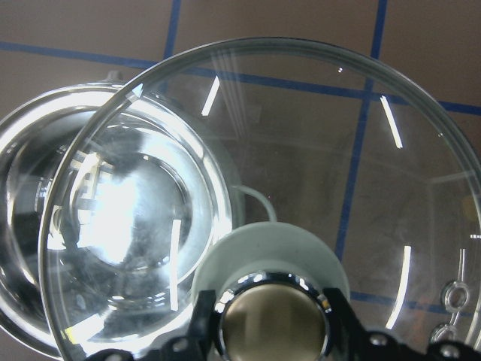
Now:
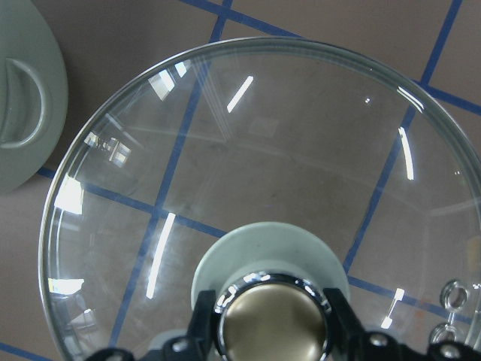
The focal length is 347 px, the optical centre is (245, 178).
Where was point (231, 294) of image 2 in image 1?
moved
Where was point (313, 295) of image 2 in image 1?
moved
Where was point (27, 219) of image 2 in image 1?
hidden
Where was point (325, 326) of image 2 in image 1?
on the gripper
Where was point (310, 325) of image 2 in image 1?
moved
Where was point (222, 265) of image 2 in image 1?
moved
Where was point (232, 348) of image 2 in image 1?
moved
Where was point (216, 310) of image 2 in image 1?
moved
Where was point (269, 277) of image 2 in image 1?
moved
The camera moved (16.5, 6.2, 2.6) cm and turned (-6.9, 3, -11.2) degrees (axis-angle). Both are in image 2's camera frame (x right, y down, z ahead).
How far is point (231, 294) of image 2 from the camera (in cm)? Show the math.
Same point in image 1: it moved, so can't triangulate
Estimated depth ≈ 13.2 cm
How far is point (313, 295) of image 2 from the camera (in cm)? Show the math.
Same point in image 1: it moved, so can't triangulate
Estimated depth ≈ 13.1 cm
